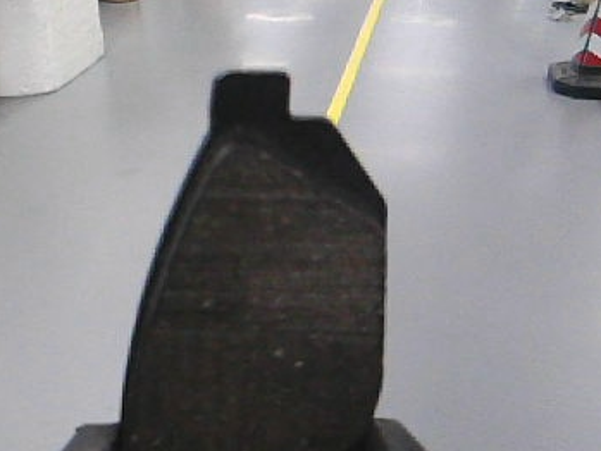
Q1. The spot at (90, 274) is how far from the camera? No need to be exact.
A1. 2.2 m

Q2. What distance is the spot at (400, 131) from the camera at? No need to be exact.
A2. 3.1 m

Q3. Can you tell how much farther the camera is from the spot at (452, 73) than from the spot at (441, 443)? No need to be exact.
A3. 2.1 m

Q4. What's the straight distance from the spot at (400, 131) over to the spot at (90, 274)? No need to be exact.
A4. 1.4 m

